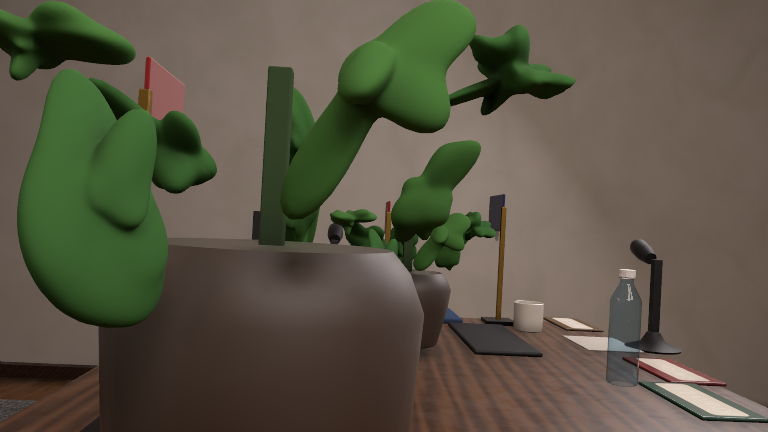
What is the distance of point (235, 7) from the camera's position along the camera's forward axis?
417.3 centimetres

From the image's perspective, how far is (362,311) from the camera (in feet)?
1.762

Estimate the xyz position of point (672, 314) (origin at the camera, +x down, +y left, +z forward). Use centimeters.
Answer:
(65.7, -192.6, 430.9)

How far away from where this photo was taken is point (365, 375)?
0.536m

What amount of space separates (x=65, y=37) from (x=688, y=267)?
4.445 metres

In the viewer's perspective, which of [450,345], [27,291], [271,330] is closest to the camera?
[271,330]

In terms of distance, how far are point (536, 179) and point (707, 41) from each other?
4.894 ft

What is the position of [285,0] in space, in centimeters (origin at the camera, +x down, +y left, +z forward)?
(-139.9, 63.9, 419.0)

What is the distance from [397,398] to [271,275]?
0.540 ft

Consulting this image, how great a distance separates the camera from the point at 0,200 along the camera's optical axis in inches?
160.94

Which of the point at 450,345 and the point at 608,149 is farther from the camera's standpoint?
the point at 608,149

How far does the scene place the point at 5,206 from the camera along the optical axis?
4089 mm

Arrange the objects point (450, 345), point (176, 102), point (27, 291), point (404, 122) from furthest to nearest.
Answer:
point (27, 291) → point (450, 345) → point (176, 102) → point (404, 122)

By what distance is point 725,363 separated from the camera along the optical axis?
4.326m

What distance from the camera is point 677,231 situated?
431.5cm

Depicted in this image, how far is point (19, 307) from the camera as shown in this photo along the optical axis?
408.9cm

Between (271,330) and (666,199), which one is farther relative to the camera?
(666,199)

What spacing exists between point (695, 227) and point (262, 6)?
10.543ft

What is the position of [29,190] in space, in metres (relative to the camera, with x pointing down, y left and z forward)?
(-0.016, 0.217, 0.395)

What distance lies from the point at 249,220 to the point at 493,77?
372.2 centimetres

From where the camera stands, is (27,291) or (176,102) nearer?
(176,102)

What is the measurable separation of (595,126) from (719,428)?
3417 millimetres

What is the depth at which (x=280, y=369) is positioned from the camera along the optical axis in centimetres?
50.1
